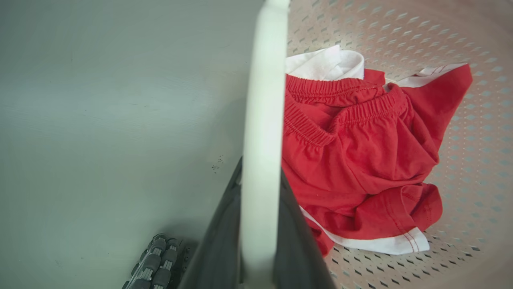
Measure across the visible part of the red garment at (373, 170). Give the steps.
Actual size ≈ 17.7 cm
Edges: (370, 239), (379, 71)
Size in the image = √((379 − 370)² + (239 − 71)²) = 168 px
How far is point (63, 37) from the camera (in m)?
0.17
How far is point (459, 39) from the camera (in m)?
0.16
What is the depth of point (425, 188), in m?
0.22
